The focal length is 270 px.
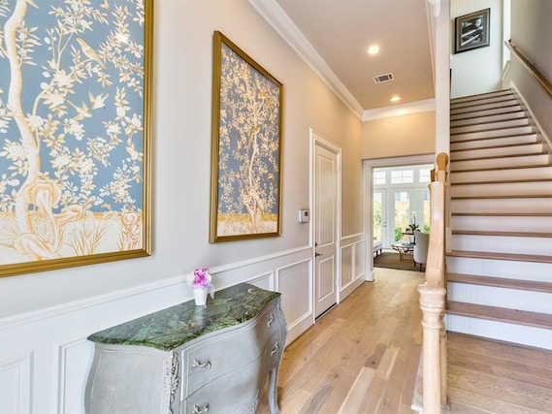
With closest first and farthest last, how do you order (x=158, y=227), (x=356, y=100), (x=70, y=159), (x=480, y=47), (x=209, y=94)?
(x=70, y=159)
(x=158, y=227)
(x=209, y=94)
(x=356, y=100)
(x=480, y=47)

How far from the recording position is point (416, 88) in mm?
3777

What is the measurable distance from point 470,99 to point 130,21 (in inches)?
229

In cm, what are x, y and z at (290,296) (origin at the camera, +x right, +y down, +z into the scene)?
(15, 88, 271)

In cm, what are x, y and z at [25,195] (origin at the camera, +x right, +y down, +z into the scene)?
(-91, -4, 103)

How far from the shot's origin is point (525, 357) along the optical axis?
1.81m

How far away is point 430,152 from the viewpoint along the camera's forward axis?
4.20 meters

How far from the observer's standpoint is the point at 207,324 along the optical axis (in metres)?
1.28

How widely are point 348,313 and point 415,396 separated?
2241 mm

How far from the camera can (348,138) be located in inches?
166

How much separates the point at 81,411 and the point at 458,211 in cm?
341

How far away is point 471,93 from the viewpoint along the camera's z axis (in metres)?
6.02

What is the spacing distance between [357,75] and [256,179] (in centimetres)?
228

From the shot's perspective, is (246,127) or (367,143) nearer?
(246,127)

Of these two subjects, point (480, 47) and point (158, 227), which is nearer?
point (158, 227)

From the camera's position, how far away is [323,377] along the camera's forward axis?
211cm

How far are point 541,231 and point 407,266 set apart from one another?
4073mm

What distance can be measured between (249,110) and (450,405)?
7.46ft

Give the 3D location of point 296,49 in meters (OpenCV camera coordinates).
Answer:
(0.21, -1.60, 2.77)

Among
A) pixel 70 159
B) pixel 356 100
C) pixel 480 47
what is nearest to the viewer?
pixel 70 159

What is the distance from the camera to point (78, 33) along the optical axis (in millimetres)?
1171

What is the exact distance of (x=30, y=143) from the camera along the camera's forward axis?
3.42 feet

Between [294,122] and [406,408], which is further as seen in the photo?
[294,122]
